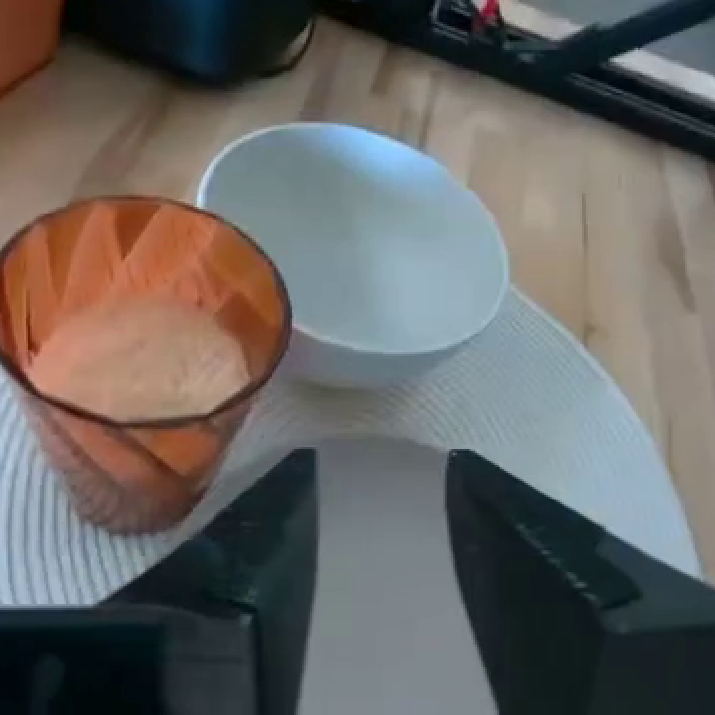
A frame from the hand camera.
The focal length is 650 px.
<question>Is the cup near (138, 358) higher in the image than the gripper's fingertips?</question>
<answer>yes</answer>
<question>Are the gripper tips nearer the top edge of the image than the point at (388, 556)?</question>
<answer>yes</answer>
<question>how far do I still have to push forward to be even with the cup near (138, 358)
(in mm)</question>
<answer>119 mm</answer>
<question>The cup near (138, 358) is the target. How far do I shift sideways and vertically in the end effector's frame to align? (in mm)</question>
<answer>left by 77 mm and down by 21 mm</answer>
